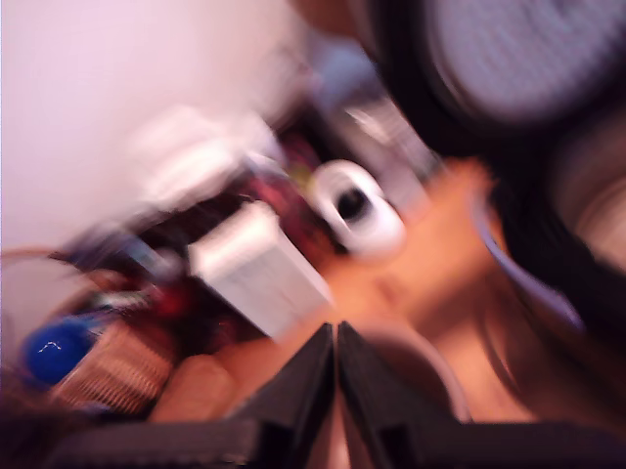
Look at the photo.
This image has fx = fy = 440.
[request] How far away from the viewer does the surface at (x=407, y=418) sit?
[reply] Roughly 3.1 inches from the viewpoint.
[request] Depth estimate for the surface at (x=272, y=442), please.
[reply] It's roughly 2.4 inches from the lens.
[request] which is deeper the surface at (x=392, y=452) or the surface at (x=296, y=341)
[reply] The surface at (x=296, y=341) sits farther back.
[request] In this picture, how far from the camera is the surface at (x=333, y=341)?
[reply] I'd estimate 4.6 inches.
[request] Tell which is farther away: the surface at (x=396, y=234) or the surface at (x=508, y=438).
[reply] The surface at (x=396, y=234) lies farther out.
